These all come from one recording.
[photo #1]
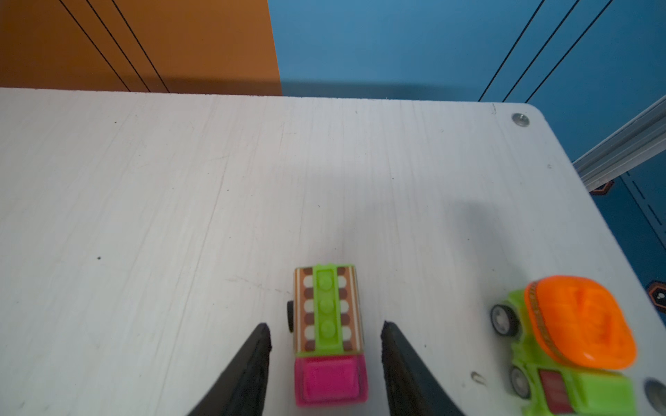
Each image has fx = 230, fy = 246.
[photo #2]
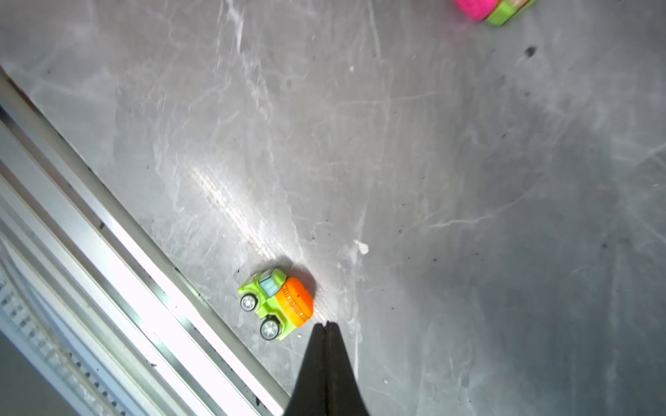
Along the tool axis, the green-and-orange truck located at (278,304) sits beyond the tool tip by 5 centimetres.
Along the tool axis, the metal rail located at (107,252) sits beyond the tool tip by 9 centimetres.
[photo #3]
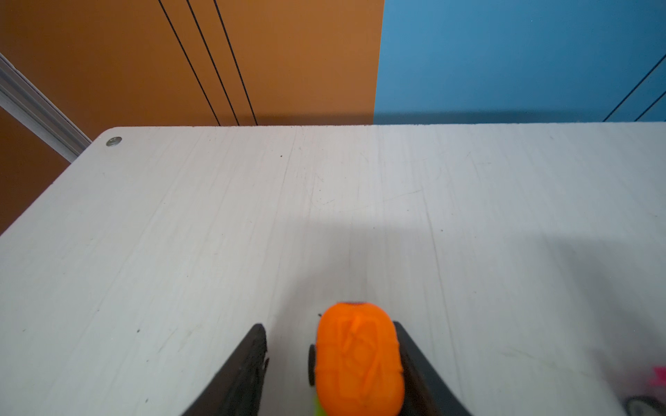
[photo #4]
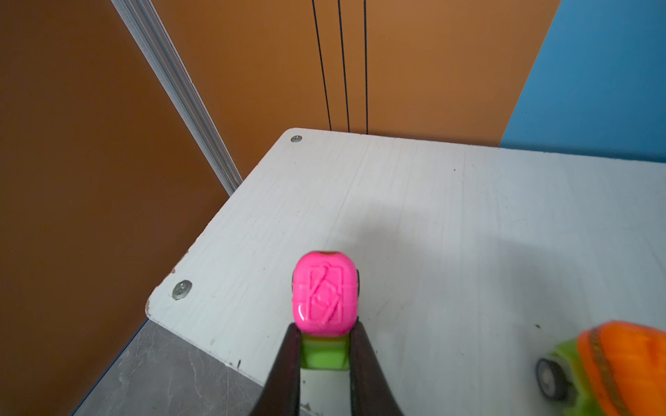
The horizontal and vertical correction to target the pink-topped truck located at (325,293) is 0 centimetres right and 3 centimetres up.
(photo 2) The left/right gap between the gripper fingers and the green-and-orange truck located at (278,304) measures 3 centimetres left.
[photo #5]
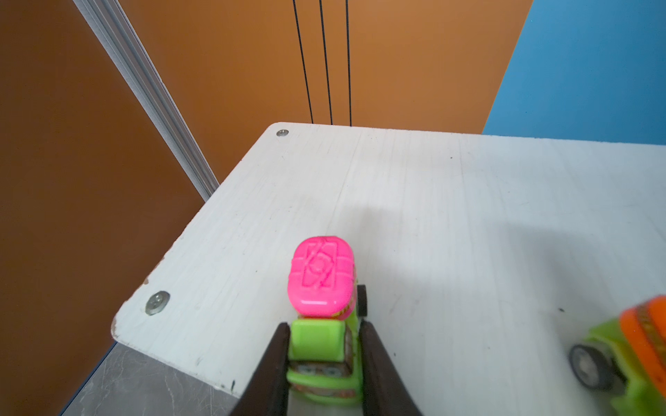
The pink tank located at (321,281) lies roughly 3 centimetres from the fingertips.
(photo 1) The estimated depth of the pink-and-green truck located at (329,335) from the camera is 8 centimetres.
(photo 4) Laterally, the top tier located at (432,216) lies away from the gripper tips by 7 centimetres right.
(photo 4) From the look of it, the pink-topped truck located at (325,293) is 8 centimetres from the camera.
